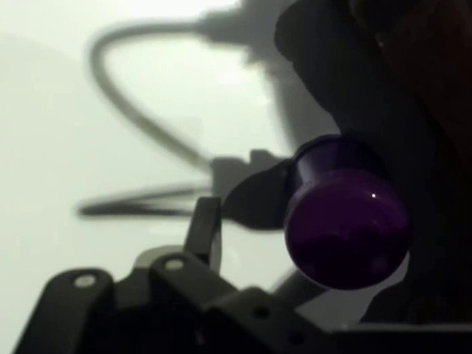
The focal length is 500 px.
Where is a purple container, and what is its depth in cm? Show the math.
Pixel: (347, 222)
Opposite edges: (286, 241), (392, 188)
Apparent size = √((392 - 286)² + (241 - 188)²) = 119 px
Real size ≈ 4.2 cm
Depth = focal length × real size / apparent size = 500 × 4.2 / 119 = 17.6 cm
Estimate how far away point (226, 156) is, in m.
0.235
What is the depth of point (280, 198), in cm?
24.1
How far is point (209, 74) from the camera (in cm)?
22.3
